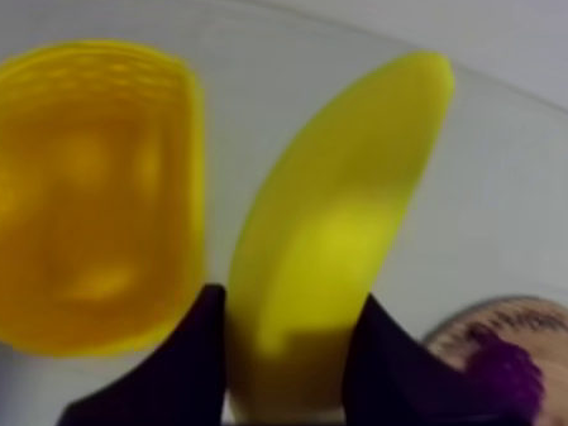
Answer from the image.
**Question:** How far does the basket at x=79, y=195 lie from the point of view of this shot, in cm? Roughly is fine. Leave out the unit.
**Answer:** 42

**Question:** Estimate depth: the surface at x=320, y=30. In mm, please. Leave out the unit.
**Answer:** 494

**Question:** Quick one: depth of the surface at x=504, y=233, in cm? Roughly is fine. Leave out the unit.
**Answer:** 48

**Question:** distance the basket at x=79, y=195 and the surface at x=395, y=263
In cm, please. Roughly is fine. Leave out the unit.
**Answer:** 30

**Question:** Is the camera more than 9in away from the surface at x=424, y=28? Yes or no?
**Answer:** yes

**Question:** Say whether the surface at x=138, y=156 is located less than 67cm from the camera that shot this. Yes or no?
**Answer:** yes

